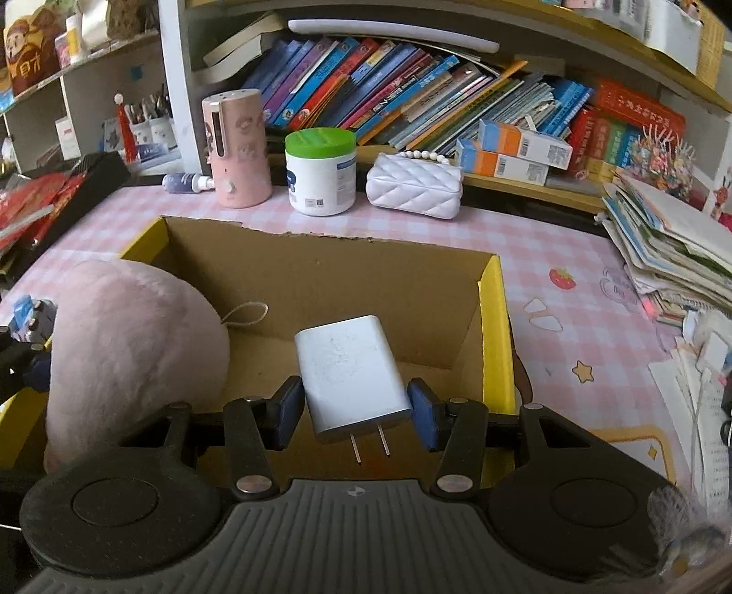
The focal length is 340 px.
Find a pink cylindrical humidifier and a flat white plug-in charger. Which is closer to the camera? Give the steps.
Pink cylindrical humidifier: pixel (238, 146), depth ≈ 40.8 cm
Flat white plug-in charger: pixel (352, 375), depth ≈ 13.6 cm
Comparison: 13.6 < 40.8
Closer to the camera: flat white plug-in charger
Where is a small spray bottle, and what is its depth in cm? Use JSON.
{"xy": [188, 183], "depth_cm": 50.2}
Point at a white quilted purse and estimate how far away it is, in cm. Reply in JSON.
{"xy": [414, 190], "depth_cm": 41.9}
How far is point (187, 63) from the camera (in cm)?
39.6
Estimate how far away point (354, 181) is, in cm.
44.3
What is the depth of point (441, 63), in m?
0.416
